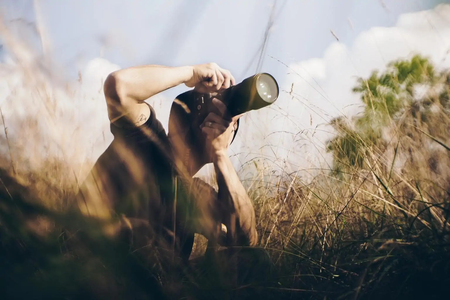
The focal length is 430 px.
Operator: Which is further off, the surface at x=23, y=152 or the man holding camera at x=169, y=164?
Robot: man holding camera at x=169, y=164
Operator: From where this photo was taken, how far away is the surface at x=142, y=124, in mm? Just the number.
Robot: 1140
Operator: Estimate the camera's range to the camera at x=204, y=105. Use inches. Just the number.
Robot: 47.4
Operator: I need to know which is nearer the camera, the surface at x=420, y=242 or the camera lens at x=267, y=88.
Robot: surface at x=420, y=242
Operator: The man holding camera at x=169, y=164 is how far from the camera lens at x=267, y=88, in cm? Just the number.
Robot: 34.2
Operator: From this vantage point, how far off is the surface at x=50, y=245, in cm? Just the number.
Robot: 74.6
